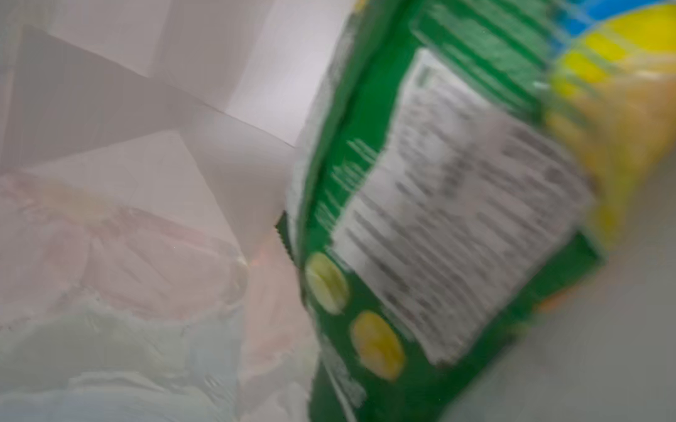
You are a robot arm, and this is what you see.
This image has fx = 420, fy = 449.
1. The spot at (305, 259) and the spot at (654, 5): which is further from the camera?
The spot at (305, 259), by depth.
2. Estimate the camera's range to the spot at (675, 34). (in inches)
Around 2.5 inches.
3. For this image, determine the depth of the spot at (543, 12). (in inches)
3.0 inches, roughly.
4. Please estimate how far the spot at (543, 12) lies from the spot at (572, 12). (in inches)
It comes to 0.2 inches.
5. Please tell me the depth of the spot at (572, 12) as seen from the camera. (in inches)
I'd say 2.8 inches.
6. Measure the straight-line distance from the spot at (305, 259) to the spot at (654, 5). (in inches)
Approximately 3.9 inches.
